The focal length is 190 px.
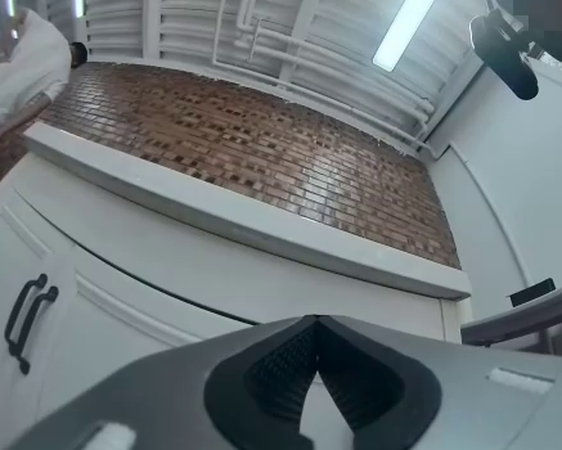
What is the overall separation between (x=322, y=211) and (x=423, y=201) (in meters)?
0.994

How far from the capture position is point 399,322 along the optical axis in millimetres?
239

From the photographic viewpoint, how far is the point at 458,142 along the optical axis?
127.1 centimetres

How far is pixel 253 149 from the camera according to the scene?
1.161 metres

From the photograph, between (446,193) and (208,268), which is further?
(446,193)

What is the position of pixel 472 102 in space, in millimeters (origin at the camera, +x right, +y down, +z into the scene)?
(1765, -1211, 1107)

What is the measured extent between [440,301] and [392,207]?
1040 mm

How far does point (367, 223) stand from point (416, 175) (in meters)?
1.026

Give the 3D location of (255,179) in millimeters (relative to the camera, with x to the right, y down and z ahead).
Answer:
(-139, -241, 1026)

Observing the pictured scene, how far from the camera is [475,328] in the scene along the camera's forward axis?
337mm

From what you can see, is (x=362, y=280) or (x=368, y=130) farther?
(x=368, y=130)

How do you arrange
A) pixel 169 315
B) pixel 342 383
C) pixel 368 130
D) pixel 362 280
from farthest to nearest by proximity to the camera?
pixel 368 130, pixel 362 280, pixel 169 315, pixel 342 383

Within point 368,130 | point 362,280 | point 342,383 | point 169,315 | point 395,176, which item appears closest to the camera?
point 342,383

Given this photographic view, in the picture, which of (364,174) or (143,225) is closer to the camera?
(143,225)

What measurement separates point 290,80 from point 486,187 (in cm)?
214.7

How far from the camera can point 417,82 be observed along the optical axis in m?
1.475

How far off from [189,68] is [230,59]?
1.519 ft

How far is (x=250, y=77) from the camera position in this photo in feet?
5.702

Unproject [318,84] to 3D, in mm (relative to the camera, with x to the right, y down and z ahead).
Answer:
(353, -1544, 1818)

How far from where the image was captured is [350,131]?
64.57 inches

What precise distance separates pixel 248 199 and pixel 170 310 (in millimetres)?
166

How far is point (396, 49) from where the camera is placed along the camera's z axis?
110.5 centimetres

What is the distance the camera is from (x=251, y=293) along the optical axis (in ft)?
0.769
